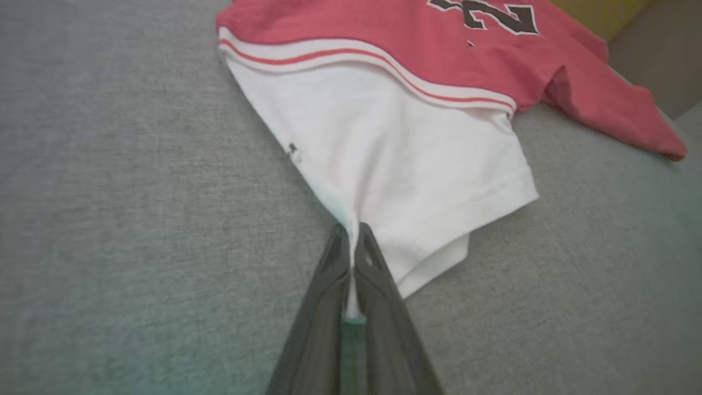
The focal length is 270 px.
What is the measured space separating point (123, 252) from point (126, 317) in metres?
0.02

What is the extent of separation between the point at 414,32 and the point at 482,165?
11.0cm

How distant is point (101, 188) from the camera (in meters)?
0.08

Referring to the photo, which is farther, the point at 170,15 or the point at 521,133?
the point at 521,133

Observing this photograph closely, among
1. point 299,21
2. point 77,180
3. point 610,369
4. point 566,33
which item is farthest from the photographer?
point 566,33

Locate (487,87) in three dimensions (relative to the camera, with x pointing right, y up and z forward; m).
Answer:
(0.087, 0.078, 0.168)

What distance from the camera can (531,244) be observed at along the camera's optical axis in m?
0.13

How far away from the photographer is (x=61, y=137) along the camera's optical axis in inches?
3.15

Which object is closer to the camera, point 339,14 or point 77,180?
point 77,180

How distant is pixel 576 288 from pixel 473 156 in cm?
8.0

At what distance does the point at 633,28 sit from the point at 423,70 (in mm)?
838

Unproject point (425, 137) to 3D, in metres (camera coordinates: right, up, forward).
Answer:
(0.039, 0.038, 0.139)

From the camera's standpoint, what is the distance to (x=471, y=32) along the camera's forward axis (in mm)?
207

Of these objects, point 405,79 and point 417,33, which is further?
point 417,33

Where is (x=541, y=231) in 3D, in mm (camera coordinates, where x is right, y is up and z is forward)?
(96, -11, 133)

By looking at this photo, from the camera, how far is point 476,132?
5.77 inches

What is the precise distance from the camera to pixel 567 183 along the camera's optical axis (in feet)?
0.53

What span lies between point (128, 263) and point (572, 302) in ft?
0.56

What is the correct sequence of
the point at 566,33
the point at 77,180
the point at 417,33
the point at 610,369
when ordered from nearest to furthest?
the point at 77,180 → the point at 610,369 → the point at 417,33 → the point at 566,33

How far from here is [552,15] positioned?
0.809ft

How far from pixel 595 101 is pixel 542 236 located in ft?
0.51

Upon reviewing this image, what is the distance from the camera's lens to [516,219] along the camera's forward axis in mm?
132

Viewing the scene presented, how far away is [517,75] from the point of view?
0.607ft
